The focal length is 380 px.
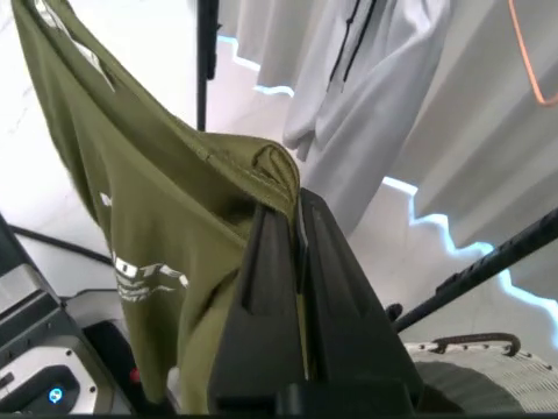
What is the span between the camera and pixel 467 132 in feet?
3.79

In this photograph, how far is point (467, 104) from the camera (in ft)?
3.64

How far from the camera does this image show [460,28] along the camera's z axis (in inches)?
39.26

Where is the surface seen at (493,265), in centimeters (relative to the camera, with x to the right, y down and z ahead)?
(33.0, 8.7, 59.4)

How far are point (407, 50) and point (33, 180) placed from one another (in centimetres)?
121.6

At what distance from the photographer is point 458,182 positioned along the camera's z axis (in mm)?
1250

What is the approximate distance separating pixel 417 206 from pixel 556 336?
59.7cm

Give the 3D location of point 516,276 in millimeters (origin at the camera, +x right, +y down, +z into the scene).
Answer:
(803, 226, 1304)

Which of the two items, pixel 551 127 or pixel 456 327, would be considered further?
pixel 456 327

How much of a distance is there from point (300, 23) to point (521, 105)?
78.6 centimetres

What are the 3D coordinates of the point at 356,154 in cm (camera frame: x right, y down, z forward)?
(9.3, -6.7, 45.9)

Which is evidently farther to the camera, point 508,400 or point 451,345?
point 508,400

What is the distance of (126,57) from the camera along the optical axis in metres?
1.53

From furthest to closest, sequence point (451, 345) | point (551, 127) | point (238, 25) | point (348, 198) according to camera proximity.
point (238, 25)
point (551, 127)
point (451, 345)
point (348, 198)

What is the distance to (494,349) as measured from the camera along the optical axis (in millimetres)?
683

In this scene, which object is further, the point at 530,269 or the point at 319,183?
the point at 530,269

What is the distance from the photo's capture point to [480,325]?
1236 millimetres

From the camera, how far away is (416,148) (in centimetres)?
131.6

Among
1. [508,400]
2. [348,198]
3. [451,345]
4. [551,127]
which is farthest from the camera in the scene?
[551,127]

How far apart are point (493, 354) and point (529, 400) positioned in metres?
0.15

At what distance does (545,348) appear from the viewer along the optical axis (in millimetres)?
1231

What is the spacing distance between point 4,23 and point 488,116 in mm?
1844

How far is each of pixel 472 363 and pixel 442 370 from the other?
10.0 cm
